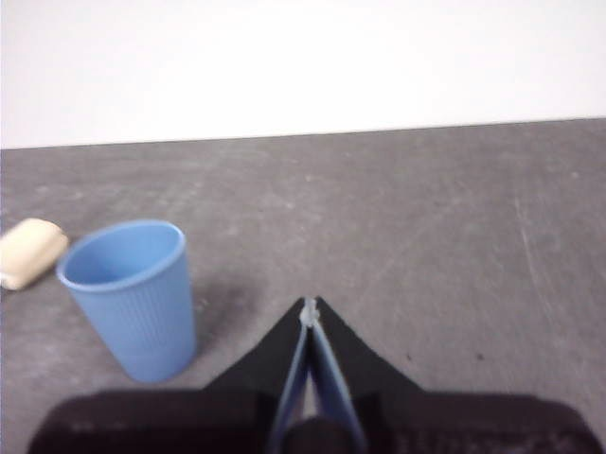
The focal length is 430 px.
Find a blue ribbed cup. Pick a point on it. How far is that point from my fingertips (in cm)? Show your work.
Where the fingertips would meet: at (310, 307), depth ≈ 13.4 cm
Blue ribbed cup: at (125, 271), depth ≈ 34.1 cm
Ahead = object depth - fingertip depth = 34.1 - 13.4 = 20.7 cm
Right of the fingertips ≈ -14.7 cm
Down from the fingertips ≈ 1.1 cm
Straight-line distance = √(ahead² + right² + down²) = √(20.7² + (-14.7)² + 1.1²) = 25.4 cm
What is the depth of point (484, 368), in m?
0.315
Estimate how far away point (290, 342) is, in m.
0.098
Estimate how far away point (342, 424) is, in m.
0.083
